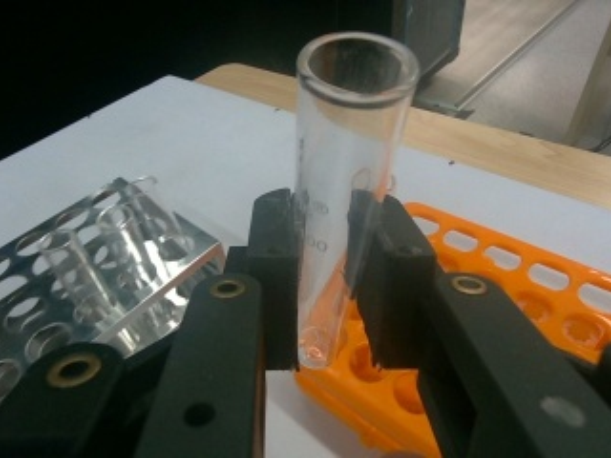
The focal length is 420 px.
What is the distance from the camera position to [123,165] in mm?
403

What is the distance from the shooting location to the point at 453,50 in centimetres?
189.2

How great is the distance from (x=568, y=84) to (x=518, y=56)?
1.128 ft

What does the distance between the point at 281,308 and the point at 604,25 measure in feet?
9.133

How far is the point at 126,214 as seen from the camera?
9.12 inches

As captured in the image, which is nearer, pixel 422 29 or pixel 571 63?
pixel 422 29

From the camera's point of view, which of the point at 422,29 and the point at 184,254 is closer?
the point at 184,254

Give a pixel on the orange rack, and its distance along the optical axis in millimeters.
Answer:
[556,294], 197 millimeters

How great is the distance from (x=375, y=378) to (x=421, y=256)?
0.118 meters

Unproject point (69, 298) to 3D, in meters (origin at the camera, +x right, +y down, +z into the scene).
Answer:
(-0.111, 0.033, 0.192)

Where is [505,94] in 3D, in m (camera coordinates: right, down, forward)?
(0.826, -0.558, 1.736)

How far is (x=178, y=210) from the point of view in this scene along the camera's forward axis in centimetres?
34.5

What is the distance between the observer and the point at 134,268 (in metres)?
0.202

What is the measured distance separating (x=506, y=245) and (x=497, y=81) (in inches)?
74.38

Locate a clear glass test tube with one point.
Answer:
(352,105)

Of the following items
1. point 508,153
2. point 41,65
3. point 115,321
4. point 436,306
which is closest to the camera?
point 436,306

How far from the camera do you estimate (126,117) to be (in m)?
0.474

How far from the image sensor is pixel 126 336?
195 mm

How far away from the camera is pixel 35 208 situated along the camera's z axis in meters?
0.364
